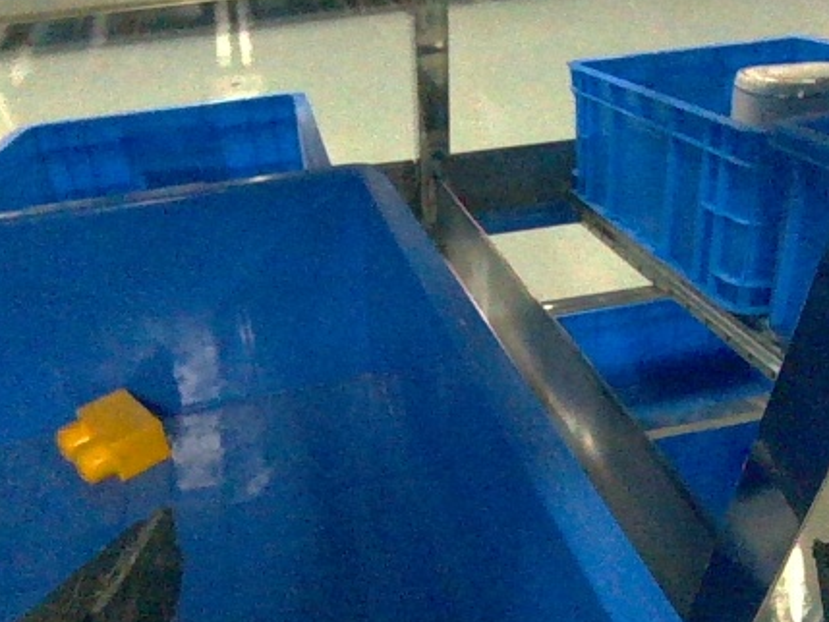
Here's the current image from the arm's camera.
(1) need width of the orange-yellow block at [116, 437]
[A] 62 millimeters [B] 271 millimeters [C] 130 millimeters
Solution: [A]
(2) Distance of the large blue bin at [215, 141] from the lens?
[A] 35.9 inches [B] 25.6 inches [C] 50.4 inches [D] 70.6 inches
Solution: [A]
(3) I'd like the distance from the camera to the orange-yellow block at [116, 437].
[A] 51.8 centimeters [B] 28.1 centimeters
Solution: [A]
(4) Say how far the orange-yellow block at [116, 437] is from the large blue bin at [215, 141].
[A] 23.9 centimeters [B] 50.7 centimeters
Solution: [B]
